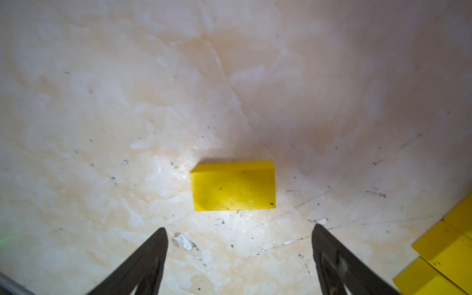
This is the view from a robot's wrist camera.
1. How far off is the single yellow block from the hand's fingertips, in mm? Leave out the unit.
33
